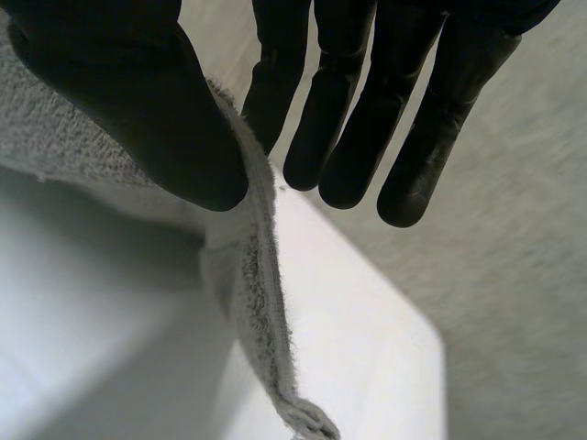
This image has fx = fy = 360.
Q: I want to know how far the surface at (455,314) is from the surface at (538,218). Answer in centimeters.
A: 22 cm
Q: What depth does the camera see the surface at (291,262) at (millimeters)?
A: 535 mm
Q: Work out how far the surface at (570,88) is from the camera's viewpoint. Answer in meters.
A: 0.52 m
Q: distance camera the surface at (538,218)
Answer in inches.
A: 23 in
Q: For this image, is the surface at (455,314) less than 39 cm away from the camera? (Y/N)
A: N
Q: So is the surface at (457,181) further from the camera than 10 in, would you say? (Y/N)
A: Y
